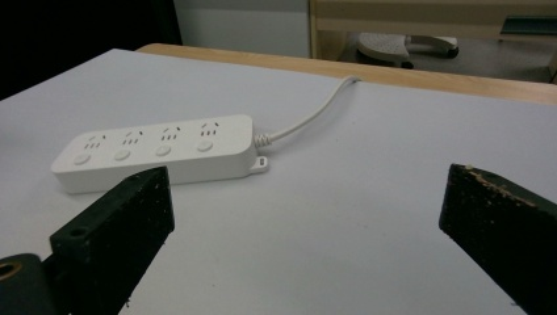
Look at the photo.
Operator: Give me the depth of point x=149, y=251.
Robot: 3.1 inches or so.
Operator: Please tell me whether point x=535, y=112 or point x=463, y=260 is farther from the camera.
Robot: Point x=535, y=112 lies farther out.
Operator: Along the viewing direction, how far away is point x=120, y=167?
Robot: 10.6 inches from the camera.
